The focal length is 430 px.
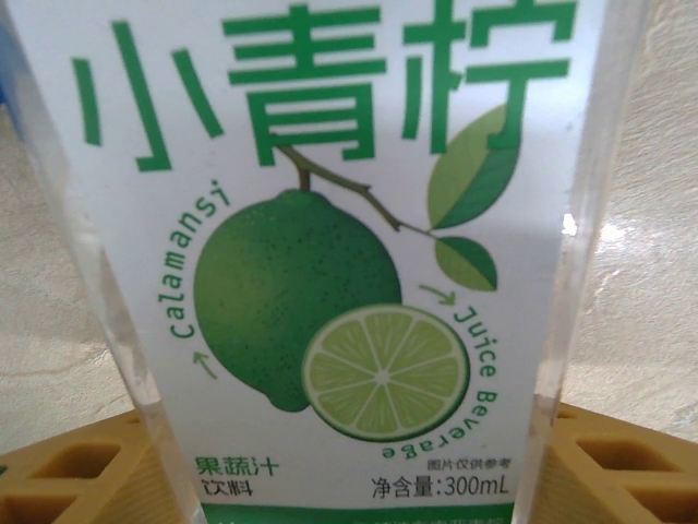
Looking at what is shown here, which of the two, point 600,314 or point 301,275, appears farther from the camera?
point 600,314

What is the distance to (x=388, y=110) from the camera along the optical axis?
0.145 feet

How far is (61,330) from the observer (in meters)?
0.112

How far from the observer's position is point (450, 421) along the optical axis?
6.0 centimetres

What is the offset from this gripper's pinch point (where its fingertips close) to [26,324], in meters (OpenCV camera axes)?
(-0.085, -0.017, 0.018)

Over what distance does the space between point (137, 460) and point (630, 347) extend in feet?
0.358

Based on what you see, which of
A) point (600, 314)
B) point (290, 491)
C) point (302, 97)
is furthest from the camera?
point (600, 314)

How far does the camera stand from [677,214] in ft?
0.282

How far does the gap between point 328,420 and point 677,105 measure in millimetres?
83

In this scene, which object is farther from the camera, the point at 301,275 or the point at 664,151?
the point at 664,151

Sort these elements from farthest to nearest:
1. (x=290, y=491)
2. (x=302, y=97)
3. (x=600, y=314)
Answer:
(x=600, y=314)
(x=290, y=491)
(x=302, y=97)

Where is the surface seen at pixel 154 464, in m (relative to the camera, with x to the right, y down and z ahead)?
(-0.033, 0.035, 0.073)

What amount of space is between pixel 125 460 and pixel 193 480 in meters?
0.011

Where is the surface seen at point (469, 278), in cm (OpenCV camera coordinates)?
(1.5, 0.2, 5.1)

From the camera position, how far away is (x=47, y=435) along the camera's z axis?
0.133 m

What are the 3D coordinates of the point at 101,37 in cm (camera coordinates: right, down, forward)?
(-2.4, -2.2, 4.2)

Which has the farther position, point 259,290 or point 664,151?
point 664,151

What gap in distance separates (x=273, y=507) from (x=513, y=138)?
0.066 metres

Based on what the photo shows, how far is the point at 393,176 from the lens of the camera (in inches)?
1.85

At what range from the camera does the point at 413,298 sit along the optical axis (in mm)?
53

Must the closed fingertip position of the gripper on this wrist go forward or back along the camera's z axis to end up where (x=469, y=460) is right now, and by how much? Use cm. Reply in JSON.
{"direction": "back", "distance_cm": 3.1}

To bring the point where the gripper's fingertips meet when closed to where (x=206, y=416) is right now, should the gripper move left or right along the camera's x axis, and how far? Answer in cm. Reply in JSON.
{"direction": "left", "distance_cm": 2.1}

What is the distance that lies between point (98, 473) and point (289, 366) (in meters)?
0.044

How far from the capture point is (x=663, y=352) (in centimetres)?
10.2

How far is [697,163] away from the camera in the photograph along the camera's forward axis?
0.265ft

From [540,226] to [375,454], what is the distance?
40mm

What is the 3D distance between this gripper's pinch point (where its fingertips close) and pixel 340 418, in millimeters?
35
